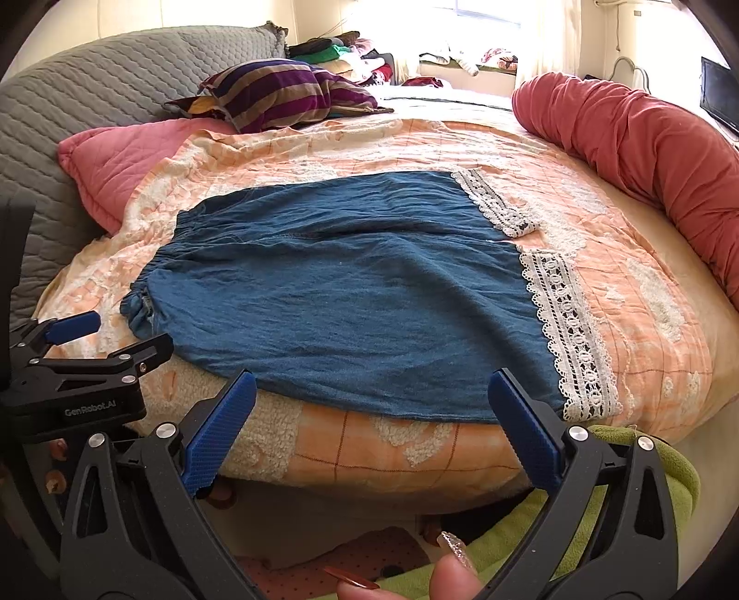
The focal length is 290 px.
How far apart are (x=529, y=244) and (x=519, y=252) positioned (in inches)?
2.13

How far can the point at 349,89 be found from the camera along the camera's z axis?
2.611ft

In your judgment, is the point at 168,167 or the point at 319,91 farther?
the point at 319,91

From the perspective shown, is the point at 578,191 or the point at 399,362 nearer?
the point at 399,362

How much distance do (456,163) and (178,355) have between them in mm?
558

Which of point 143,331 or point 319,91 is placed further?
point 319,91

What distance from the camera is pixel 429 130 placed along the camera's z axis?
2.172 feet

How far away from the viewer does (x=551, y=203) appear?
1.314 feet

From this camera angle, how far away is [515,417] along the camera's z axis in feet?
0.28

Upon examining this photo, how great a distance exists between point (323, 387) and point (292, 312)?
0.08m

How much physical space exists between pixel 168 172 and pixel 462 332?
2.086ft

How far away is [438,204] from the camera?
1.285 ft

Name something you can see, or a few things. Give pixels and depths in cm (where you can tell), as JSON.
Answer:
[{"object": "red bolster", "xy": [647, 138]}, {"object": "striped pillow", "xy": [287, 94], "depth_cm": 64.9}, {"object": "white lace hems", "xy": [568, 333]}, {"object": "glittered nail", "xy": [460, 553]}]

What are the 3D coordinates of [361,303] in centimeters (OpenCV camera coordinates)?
(-0.6, 0.8, 24.9)

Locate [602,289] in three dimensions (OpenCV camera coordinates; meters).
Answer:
(0.269, -0.005, 0.247)

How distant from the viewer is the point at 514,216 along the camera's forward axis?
36.0 centimetres

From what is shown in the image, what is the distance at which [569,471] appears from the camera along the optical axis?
48mm

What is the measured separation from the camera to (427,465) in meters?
0.17
